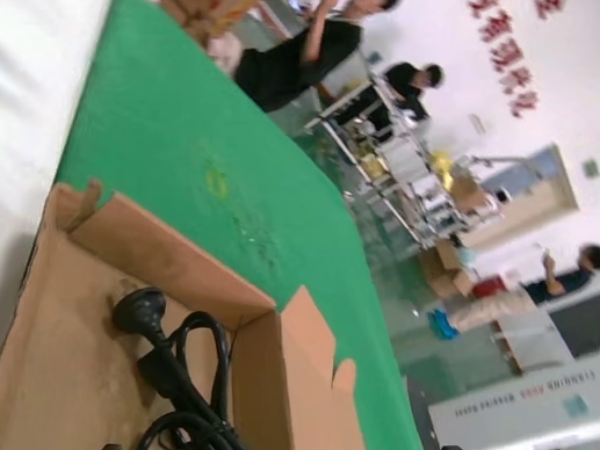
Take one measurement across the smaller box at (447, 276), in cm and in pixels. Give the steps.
Actual span ≈ 59.9 cm
Edges: (431, 248), (457, 294)
Span in pixels = √((457 − 431)² + (294 − 248)²) = 53 px
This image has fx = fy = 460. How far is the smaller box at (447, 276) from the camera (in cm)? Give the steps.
Distance from the camera = focal length × actual span ÷ span in pixels = 460 × 59.9 ÷ 53 = 519.9 cm
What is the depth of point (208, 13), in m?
1.573
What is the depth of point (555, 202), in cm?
580.0
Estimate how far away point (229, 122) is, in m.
0.647
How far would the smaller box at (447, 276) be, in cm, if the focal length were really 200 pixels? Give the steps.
Distance from the camera = focal length × actual span ÷ span in pixels = 200 × 59.9 ÷ 53 = 226.0 cm
